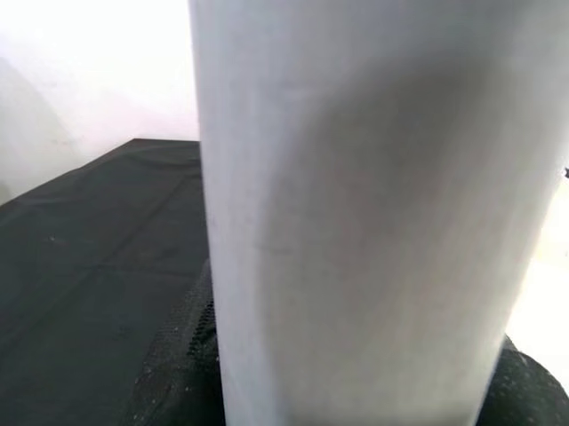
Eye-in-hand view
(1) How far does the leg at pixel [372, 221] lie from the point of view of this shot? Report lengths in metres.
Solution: That's 0.050 metres.
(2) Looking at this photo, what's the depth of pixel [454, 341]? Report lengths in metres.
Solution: Depth: 0.060 metres.
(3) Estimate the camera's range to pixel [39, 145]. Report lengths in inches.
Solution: Roughly 31.7 inches.
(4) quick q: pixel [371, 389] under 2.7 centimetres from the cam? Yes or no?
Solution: no
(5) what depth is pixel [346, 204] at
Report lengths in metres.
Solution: Somewhere near 0.050 metres.
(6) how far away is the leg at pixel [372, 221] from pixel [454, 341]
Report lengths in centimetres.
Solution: I get 2.8 centimetres.
